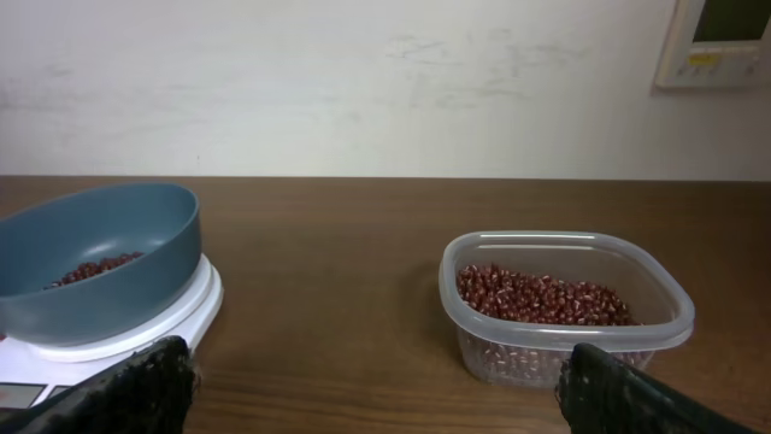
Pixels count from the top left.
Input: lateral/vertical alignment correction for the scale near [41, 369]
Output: 24.9 cm to the left; 14.8 cm down
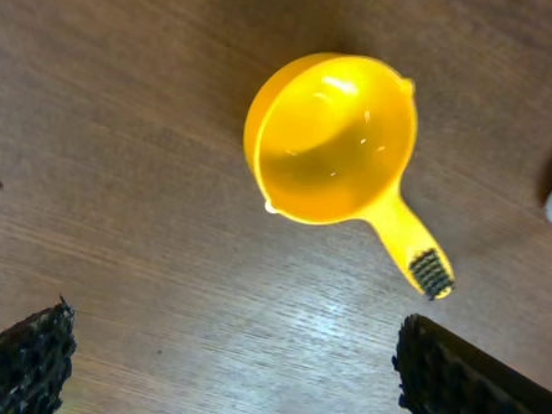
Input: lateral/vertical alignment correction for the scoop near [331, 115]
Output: 3.9 cm to the right; 2.5 cm up
